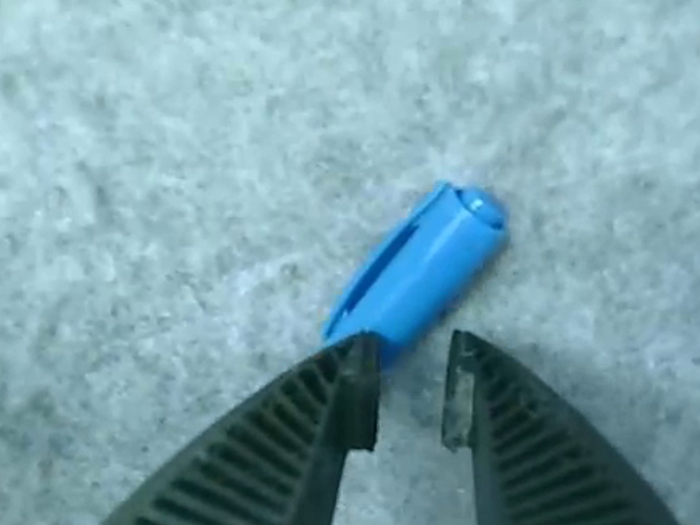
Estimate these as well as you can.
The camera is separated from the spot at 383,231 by 12.6 cm.
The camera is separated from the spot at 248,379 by 14.3 cm.
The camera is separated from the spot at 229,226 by 13.1 cm.
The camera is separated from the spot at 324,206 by 12.6 cm.
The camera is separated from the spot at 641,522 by 8.3 cm.
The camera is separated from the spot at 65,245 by 14.0 cm.
